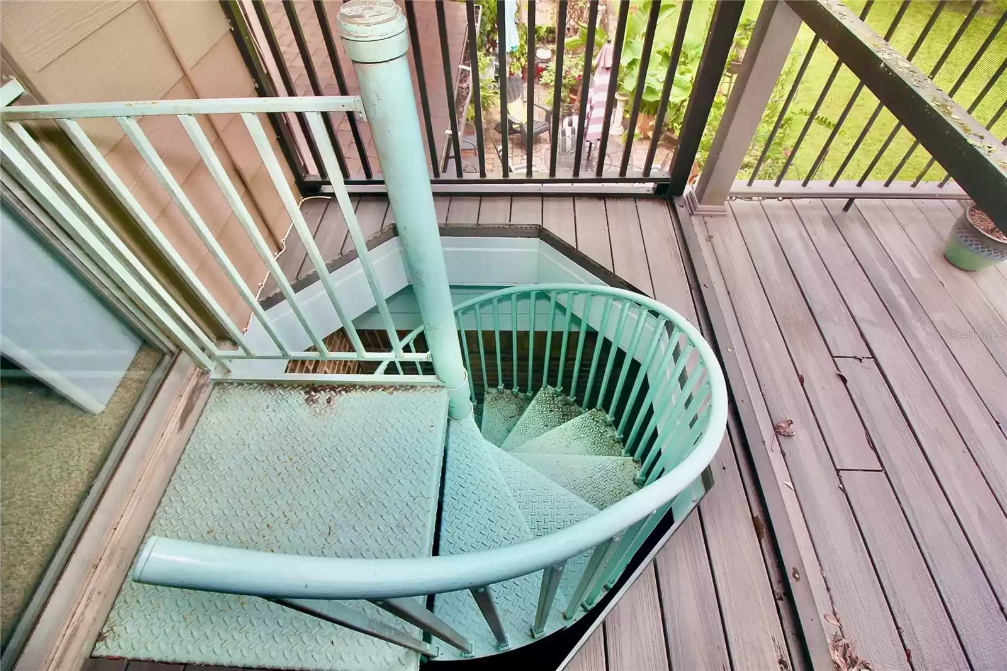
Input: How much distance separates the camera from the weathered deck plank seen at column 805, row 342 in m?
Output: 2.01
Input: In the actual world, the spot at pixel column 317, row 406 is how far from the curved handrail seen at column 439, row 569 in m?
Output: 0.96
Input: Check the photo: how much farther is the spot at pixel column 918, row 440 than the spot at pixel column 129, row 465 in m?
Output: 0.28
Input: How far is the curved handrail seen at column 439, row 569 from me, looking through this camera in m?
Output: 0.87
Input: What's the z-distance of the spot at pixel column 317, row 406 from the camera in m?
Output: 1.69
Input: How far do you reckon the spot at pixel column 129, row 465 is from the weathered deck plank seen at column 805, row 342 in m?
Output: 2.20
Input: What is the distance between the camera and the spot at pixel column 986, row 182 in m?
Output: 1.01
